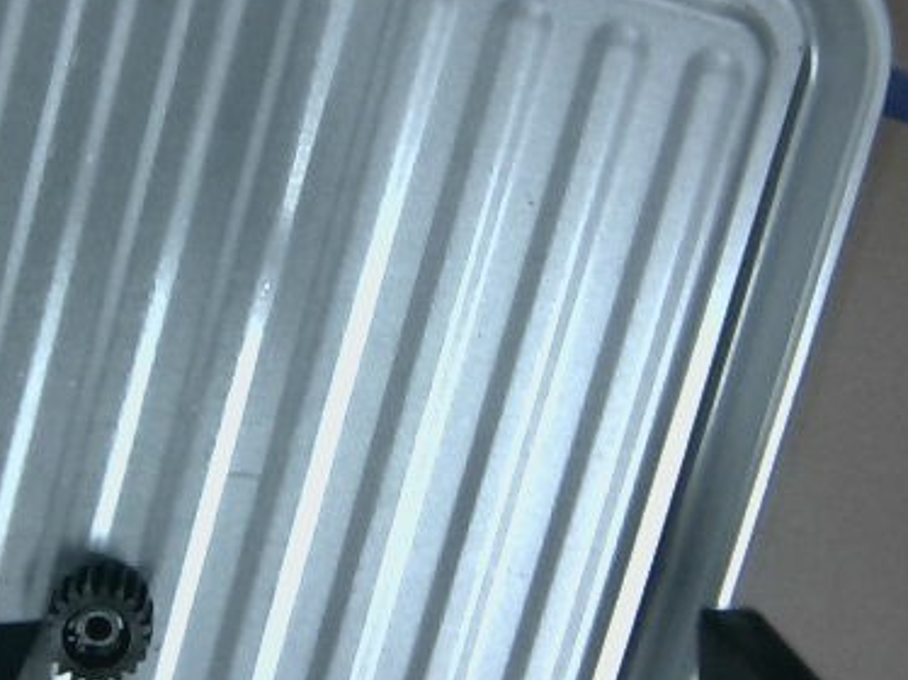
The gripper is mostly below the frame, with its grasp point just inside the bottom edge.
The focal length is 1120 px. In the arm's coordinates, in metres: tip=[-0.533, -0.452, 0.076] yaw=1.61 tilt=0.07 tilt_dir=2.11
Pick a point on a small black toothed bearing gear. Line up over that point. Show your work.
Small black toothed bearing gear: at (103, 610)
Going straight down, the gripper lands at: (324, 506)
Error right in the image ≈ -0.044 m
Error up in the image ≈ -0.017 m
Image right, in the arm's axes = (cos(yaw), sin(yaw)) = (cos(1.61), sin(1.61)) = (-0.039, 0.999)
Image up, in the arm's axes = (-sin(yaw), cos(yaw)) = (-0.999, -0.039)
Move = error right * image right + error up * image up = -0.044 * (-0.039, 0.999) + (-0.017) * (-0.999, -0.039) = (0.019, -0.043) m
New position = tip + move = (-0.533, -0.452) + (0.019, -0.043) = (-0.514, -0.495) m
Length of the move = sqrt(0.019^2 + (-0.043)^2) = 0.047 m
Already lined up (within 0.02 m)? 0.047 >= 0.02, so no
